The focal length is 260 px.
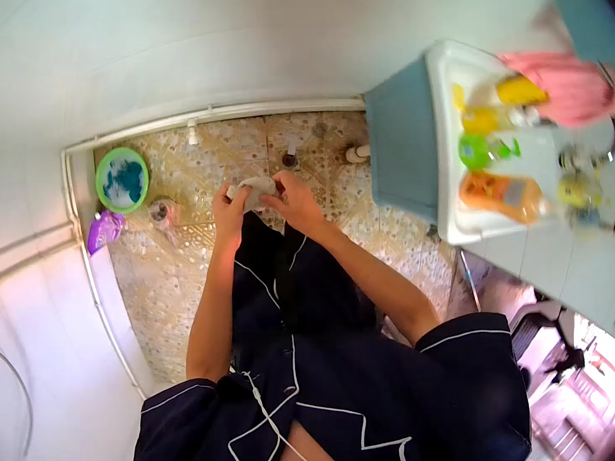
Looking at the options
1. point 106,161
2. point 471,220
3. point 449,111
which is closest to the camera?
point 449,111

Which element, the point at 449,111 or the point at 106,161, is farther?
the point at 106,161

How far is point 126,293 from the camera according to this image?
1267 mm

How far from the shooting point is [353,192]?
1.36 m

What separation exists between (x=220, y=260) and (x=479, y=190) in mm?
551

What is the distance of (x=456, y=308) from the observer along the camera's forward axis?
1536 mm

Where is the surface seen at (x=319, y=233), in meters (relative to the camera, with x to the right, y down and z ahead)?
(0.021, 0.005, 0.461)

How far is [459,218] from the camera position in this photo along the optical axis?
528 millimetres

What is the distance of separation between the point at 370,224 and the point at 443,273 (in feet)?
2.06

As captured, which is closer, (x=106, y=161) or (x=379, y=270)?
(x=379, y=270)

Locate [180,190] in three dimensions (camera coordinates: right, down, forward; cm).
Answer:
(-65.5, -21.0, 121.9)

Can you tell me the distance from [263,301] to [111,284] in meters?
1.23

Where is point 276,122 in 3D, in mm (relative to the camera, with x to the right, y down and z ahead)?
(-147, -539, 1206)

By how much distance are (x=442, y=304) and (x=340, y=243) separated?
59.00 inches

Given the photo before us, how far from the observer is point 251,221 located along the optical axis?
31.64 inches

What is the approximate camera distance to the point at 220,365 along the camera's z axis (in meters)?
0.36

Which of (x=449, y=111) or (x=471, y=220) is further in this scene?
(x=471, y=220)

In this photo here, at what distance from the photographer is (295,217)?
468 mm

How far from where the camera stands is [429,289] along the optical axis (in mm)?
1527

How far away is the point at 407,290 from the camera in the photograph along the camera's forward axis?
38.0 cm

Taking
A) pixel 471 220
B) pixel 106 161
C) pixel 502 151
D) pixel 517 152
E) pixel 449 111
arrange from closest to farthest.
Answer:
1. pixel 517 152
2. pixel 502 151
3. pixel 449 111
4. pixel 471 220
5. pixel 106 161

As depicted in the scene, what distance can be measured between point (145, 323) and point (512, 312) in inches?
110.33

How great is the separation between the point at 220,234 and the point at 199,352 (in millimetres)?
208
